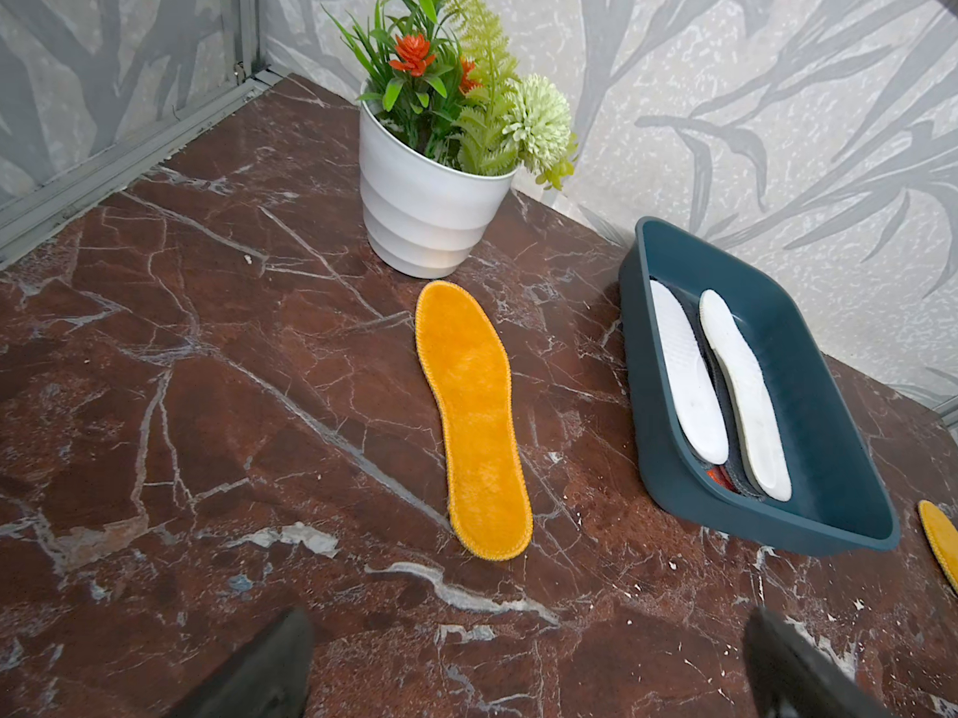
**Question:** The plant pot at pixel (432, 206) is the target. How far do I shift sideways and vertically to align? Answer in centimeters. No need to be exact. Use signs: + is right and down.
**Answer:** -8, -5

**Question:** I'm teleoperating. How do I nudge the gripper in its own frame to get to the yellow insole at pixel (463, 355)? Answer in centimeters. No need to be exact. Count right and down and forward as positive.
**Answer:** -6, 6, 28

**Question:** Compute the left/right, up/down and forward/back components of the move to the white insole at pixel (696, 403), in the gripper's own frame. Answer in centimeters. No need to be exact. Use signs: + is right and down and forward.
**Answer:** 15, 10, 28

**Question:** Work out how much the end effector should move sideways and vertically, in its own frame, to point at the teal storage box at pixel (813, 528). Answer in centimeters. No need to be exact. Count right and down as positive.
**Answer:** 21, 15

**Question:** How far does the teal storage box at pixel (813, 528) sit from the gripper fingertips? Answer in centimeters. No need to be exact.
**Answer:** 32

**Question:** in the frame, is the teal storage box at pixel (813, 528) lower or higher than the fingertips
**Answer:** higher

